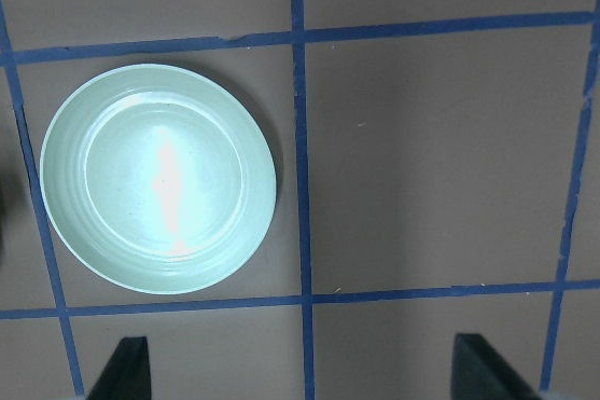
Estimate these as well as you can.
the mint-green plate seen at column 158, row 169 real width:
19.6 centimeters
